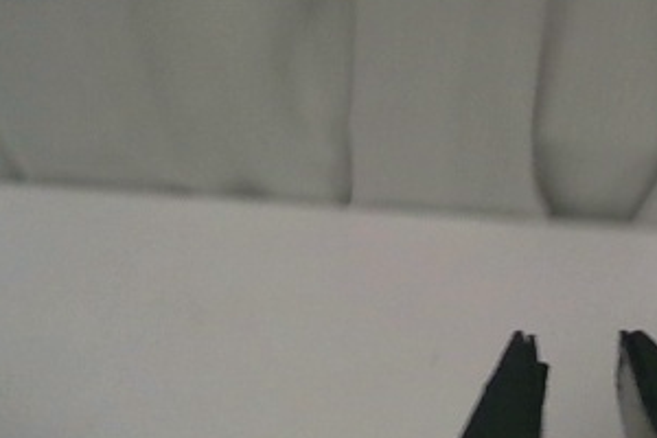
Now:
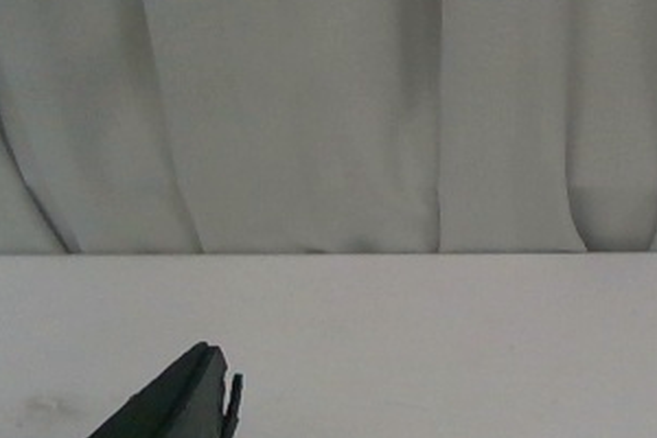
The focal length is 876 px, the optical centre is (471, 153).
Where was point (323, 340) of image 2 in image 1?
[168, 328]
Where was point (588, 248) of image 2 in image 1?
[551, 211]
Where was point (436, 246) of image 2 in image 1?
[347, 194]
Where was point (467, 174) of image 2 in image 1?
[392, 108]
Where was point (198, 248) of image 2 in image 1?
[15, 174]
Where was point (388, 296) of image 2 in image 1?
[271, 266]
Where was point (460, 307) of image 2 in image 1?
[370, 290]
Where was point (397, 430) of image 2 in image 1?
out of view
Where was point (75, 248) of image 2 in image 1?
out of view
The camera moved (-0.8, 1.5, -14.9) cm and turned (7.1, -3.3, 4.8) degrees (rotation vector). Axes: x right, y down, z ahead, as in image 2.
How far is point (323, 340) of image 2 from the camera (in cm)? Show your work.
Match in image 1: (168, 328)
Lens distortion: small
With the camera's turn undone = (168, 328) rotated by (-7.1, 3.3, -4.8) degrees = (234, 463)
Disparity in y = 463 - 340 = 123 px
Pixels from centre = 463 - 153 = 310 px
Depth = (focal length * move down - pixels from centre * move ahead) / disparity = (876 * 1.5 - 310 * (-14.9)) / 123 = (1314 - (-4619)) / 123 = 5933 / 123 = 48.2 cm
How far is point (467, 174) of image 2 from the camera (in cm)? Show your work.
Match in image 1: (392, 108)
Lens distortion: small
With the camera's turn undone = (392, 108) rotated by (-7.1, 3.3, -4.8) degrees = (444, 221)
Disparity in y = 221 - 174 = 47 px
Pixels from centre = 221 - 153 = 68 px
Depth = (focal length * move down - pixels from centre * move ahead) / disparity = (876 * 1.5 - 68 * (-14.9)) / 47 = (1314 - (-1013.2)) / 47 = 2327.2 / 47 = 49.5 cm
